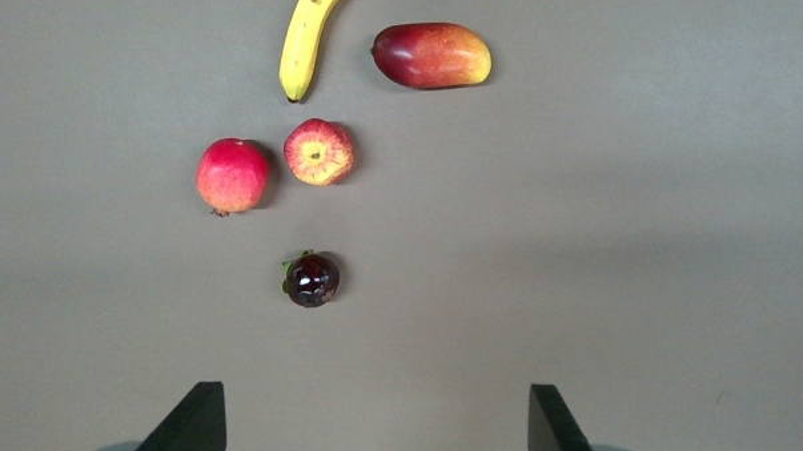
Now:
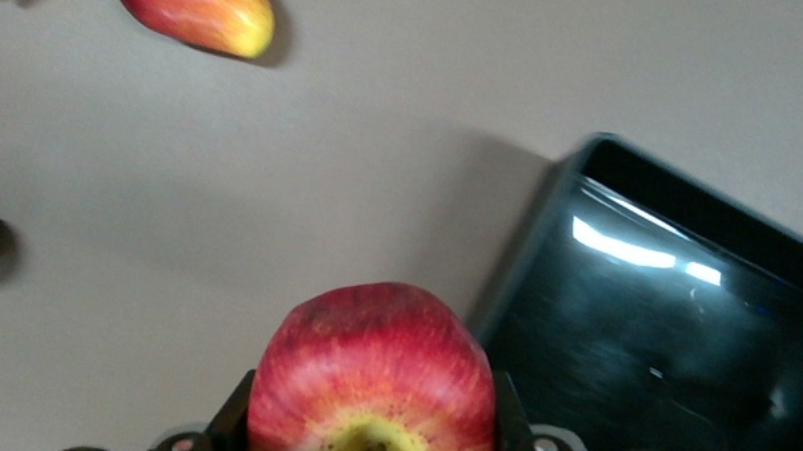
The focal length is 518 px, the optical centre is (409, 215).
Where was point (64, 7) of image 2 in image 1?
[332, 93]
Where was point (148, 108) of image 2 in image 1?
[409, 141]
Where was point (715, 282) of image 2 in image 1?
out of view
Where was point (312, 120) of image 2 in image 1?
[526, 111]
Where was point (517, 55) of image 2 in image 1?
[656, 17]
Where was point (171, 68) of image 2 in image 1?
[417, 109]
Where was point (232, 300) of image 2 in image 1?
[505, 252]
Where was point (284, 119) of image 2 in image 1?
[506, 116]
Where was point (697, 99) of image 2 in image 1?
[796, 1]
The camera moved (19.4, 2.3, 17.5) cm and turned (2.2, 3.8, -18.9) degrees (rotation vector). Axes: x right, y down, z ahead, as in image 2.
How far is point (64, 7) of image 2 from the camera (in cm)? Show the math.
In image 1: (332, 93)
Lens distortion: small
Corrected for the turn = (332, 93) rotated by (-2.2, -3.8, 18.9) degrees = (339, 89)
Disparity in x = 339 − 64 = 275 px
Pixels from centre = 339 − 409 = -70 px
Depth = (focal length × move right − pixels from centre × move ahead) ÷ disparity = (518 × 19.4 − (-70) × 17.5) ÷ 275 = (10049.2 − (-1225)) ÷ 275 = 11274.2 ÷ 275 = 41.0 cm
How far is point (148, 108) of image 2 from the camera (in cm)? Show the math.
In image 1: (409, 141)
Lens distortion: small
Corrected for the turn = (409, 141) rotated by (-2.2, -3.8, 18.9) degrees = (396, 159)
Disparity in x = 396 − 148 = 248 px
Pixels from centre = 396 − 409 = -13 px
Depth = (focal length × move right − pixels from centre × move ahead) ÷ disparity = (518 × 19.4 − (-13) × 17.5) ÷ 248 = (10049.2 − (-227.5)) ÷ 248 = 10276.7 ÷ 248 = 41.4 cm
